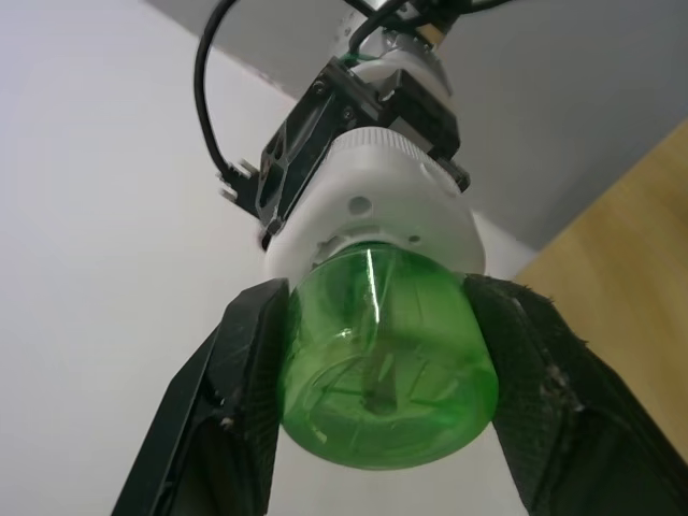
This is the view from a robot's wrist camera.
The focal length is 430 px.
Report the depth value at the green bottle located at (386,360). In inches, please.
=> 2.9 inches
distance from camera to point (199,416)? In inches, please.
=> 2.4 inches
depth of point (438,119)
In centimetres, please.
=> 15.9 centimetres
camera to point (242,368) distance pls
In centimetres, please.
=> 6.5 centimetres
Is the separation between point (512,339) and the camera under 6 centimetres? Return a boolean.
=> false
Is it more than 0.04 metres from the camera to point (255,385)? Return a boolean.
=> true
